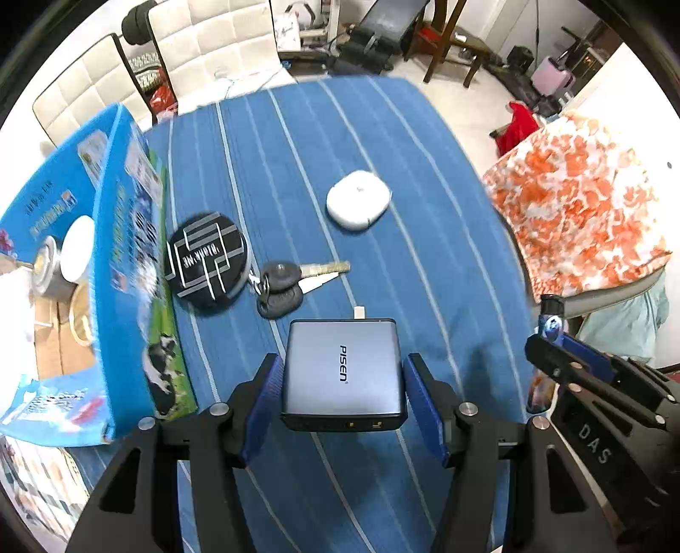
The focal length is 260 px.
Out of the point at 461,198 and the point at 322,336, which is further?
the point at 461,198

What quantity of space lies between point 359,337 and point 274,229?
0.456 feet

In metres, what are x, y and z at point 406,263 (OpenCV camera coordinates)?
(0.057, -0.023, 0.223)

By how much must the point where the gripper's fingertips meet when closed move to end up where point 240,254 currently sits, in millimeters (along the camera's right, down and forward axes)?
(-75, -61, 53)

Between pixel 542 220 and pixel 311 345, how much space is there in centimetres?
62.9

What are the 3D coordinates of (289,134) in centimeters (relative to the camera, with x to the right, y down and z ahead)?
(-5.5, -16.4, 23.6)

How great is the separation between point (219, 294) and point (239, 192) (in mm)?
104

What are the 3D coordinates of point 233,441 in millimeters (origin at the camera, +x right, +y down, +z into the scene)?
(-31, 44, 62)

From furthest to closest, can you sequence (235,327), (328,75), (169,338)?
(328,75)
(235,327)
(169,338)

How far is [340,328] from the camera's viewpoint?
0.402 ft

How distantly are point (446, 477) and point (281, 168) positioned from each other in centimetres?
34.1

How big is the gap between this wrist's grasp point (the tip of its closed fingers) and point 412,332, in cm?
10.1

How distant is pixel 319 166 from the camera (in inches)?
9.13

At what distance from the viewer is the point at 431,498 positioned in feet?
0.60

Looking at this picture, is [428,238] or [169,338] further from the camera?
[428,238]

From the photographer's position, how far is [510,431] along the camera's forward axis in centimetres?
6.2

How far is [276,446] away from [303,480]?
40 millimetres

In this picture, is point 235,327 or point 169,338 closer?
point 169,338

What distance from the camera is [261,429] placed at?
78 mm

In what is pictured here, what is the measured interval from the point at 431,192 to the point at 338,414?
0.740 feet

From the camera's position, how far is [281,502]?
0.562 feet

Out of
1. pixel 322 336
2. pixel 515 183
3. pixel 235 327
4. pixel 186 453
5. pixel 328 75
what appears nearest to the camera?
pixel 186 453

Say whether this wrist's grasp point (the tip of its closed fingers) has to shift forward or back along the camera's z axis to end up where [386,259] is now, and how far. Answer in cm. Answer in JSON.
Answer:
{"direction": "forward", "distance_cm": 9.1}

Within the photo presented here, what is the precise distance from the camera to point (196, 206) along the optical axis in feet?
0.69

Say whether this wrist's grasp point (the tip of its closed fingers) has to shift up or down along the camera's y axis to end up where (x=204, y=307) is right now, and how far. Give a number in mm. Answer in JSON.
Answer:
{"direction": "up", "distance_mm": 21}

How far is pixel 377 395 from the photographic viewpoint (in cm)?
10.0

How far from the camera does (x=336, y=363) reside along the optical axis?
0.364ft
